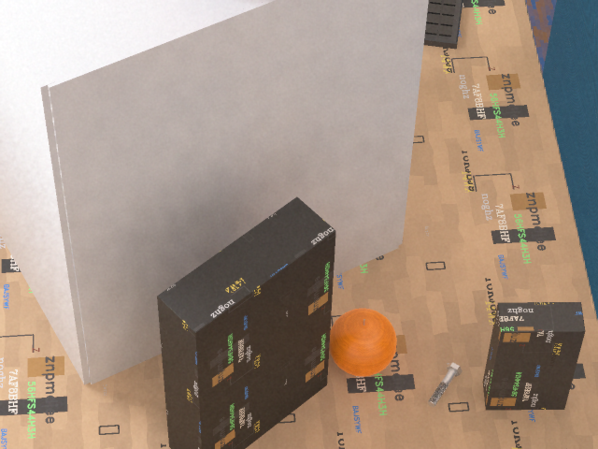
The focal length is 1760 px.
Let's figure out how wide the box near (533, 354) is. Round it.
0.1 m

what is distance of the box near (533, 354) to the camera
[a] 0.9 m
[b] 0.4 m
[c] 1.9 m
[d] 4.2 m
c

Let me know the depth of the bolt near (445, 383).
[a] 3.6 m
[b] 1.1 m
[c] 2.0 m
c

